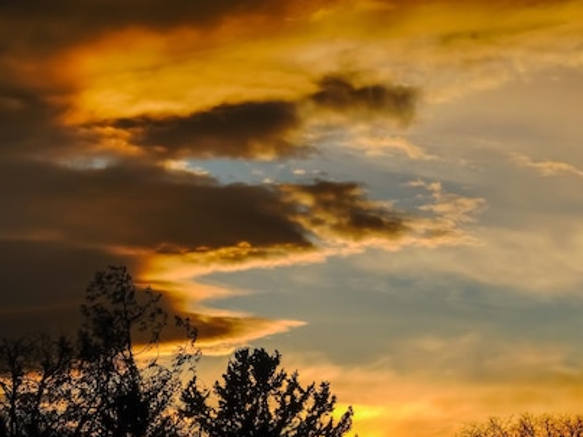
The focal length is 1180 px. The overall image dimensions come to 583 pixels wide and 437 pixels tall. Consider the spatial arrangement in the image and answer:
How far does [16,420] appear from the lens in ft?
168

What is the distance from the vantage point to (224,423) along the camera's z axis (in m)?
64.8

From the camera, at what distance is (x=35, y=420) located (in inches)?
1986

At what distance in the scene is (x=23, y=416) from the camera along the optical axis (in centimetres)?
5154

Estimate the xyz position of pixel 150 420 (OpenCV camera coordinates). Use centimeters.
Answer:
(-622, 894, 5229)

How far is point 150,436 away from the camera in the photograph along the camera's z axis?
172ft

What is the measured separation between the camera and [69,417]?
5175 centimetres

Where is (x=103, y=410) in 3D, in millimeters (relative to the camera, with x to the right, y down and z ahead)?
(-8203, 8362, 51410)

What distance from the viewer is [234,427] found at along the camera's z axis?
6467cm

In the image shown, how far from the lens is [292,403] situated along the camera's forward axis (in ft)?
218

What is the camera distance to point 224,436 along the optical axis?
211 feet

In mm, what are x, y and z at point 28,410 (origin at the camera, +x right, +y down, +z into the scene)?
(-11483, 8374, 51324)
